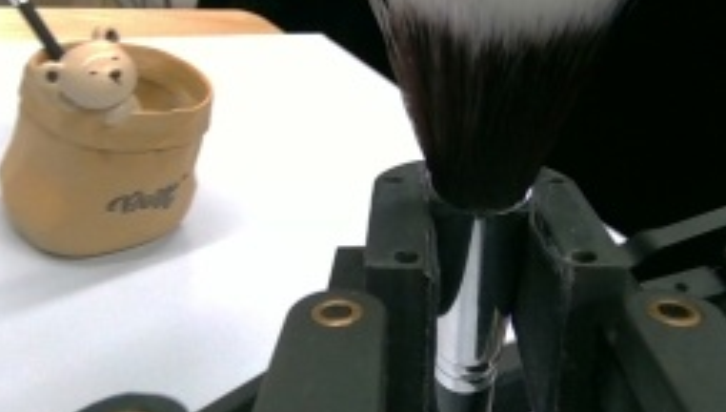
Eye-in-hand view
| the surface at column 427, row 281–the surface at column 538, row 336 distance | 2 cm |
| the surface at column 570, row 381 / the surface at column 487, row 298 distance | 2 cm |
| the surface at column 221, row 130 ↔ the surface at column 544, row 1 distance | 37 cm |
| depth difference (the surface at column 221, row 130 farther than the surface at column 427, row 281) | 35 cm |
| the surface at column 487, row 298 camera distance | 9 cm |
| the surface at column 570, row 381 observed depth | 8 cm |
